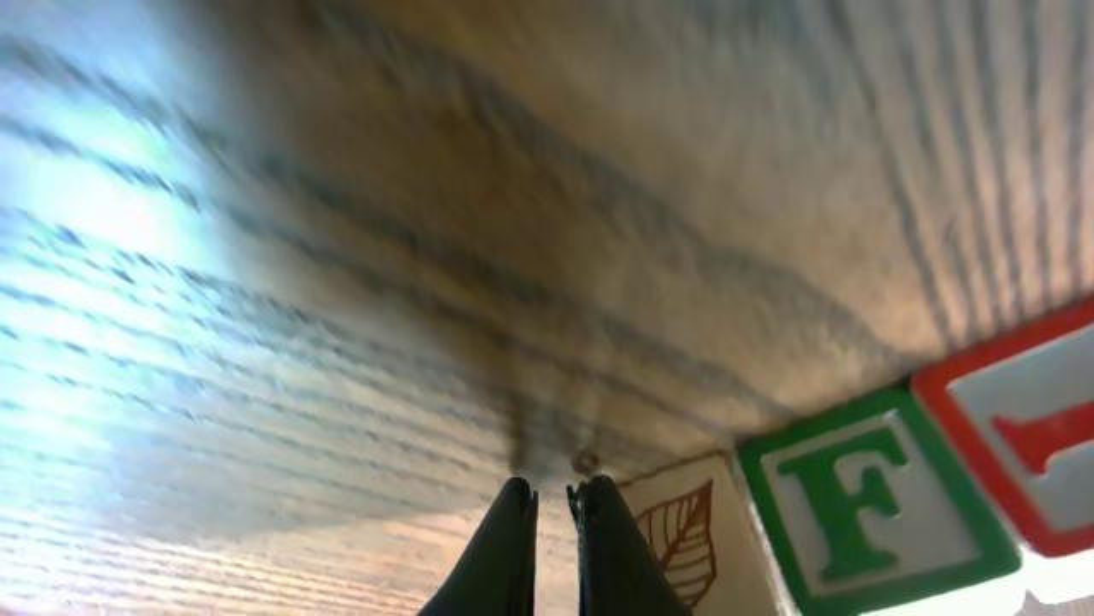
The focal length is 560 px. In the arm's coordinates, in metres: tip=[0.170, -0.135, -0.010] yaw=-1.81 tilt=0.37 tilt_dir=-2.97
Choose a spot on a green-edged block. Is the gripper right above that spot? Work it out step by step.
Green-edged block: at (886, 536)
Spot straight below the gripper: (539, 482)
Offset right in the image ≈ 0.047 m
Offset up in the image ≈ 0.014 m (measured in the arm's xy plane; from this camera angle, the point appears below the landing spot)
Image right, in the arm's axes = (cos(yaw), sin(yaw)) = (cos(-1.81), sin(-1.81)) = (-0.237, -0.972)
Image up, in the arm's axes = (-sin(yaw), cos(yaw)) = (0.972, -0.237)
Move = offset right × image right + offset up × image up = 0.047 × (-0.237, -0.972) + 0.014 × (0.972, -0.237) = (0.002, -0.049) m
Goal = tip + move = (0.170, -0.135) + (0.002, -0.049) = (0.172, -0.184) m
Distance to move = √(0.002² + (-0.049)²) = 0.049 m
Lined up (within 0.02 m)? 0.049 ≥ 0.02, so no
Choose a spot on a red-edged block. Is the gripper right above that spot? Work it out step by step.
Red-edged block: at (1009, 394)
Spot straight below the gripper: (539, 482)
Offset right in the image ≈ 0.066 m
Offset up in the image ≈ 0.028 m
Image right, in the arm's axes = (cos(yaw), sin(yaw)) = (cos(-1.81), sin(-1.81)) = (-0.237, -0.972)
Image up, in the arm's axes = (-sin(yaw), cos(yaw)) = (0.972, -0.237)
Move = offset right × image right + offset up × image up = 0.066 × (-0.237, -0.972) + 0.028 × (0.972, -0.237) = (0.012, -0.071) m
Goal = tip + move = (0.170, -0.135) + (0.012, -0.071) = (0.182, -0.206) m
Distance to move = √(0.012² + (-0.071)²) = 0.072 m
Lined up (within 0.02 m)? 0.072 ≥ 0.02, so no
